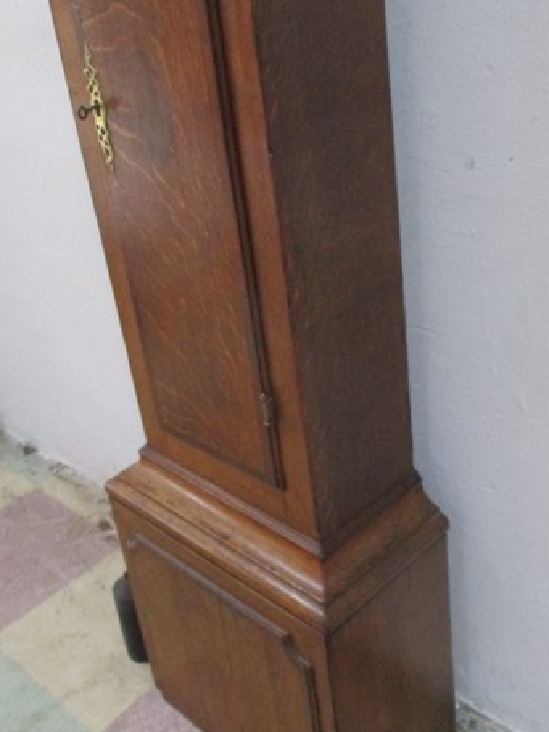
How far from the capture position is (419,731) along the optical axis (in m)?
1.27

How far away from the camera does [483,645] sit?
1293mm

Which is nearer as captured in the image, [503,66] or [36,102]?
[503,66]

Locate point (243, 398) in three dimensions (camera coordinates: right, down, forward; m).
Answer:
(-0.04, 0.04, 1.02)

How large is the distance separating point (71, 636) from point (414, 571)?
78 cm

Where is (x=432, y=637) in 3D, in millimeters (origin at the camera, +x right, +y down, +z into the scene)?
(219, 377, 1229)

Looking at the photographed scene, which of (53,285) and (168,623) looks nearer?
(168,623)

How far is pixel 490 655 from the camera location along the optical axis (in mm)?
1291

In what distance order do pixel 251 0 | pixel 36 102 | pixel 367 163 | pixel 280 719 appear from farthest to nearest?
pixel 36 102
pixel 280 719
pixel 367 163
pixel 251 0

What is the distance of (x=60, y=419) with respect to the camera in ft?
6.69

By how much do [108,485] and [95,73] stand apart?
1.94 feet

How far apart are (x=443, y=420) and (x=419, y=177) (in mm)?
326

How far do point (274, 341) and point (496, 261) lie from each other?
10.8 inches

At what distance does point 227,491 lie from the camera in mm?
1150

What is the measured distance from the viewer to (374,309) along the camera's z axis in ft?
3.30

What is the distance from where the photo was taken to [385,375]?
1053 mm

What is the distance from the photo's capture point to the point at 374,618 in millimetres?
1099

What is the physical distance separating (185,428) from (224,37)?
1.74 feet

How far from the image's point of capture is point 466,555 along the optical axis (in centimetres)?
123

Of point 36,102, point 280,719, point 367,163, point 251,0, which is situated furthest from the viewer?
point 36,102

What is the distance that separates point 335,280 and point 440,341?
216 mm

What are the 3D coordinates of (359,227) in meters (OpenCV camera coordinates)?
(0.09, -0.15, 0.95)

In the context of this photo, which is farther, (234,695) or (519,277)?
(234,695)
